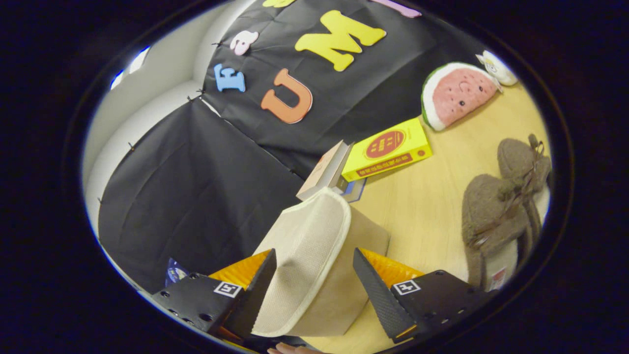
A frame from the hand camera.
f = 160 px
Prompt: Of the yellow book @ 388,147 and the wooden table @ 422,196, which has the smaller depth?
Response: the wooden table

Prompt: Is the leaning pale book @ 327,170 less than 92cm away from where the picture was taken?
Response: yes

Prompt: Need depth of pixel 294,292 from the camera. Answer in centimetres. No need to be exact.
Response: ~11cm

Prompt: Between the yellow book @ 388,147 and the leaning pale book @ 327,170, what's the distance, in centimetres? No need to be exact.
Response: ~22cm

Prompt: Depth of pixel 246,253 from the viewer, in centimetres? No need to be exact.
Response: ~85cm

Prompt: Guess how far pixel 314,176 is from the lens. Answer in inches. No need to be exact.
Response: ~23in

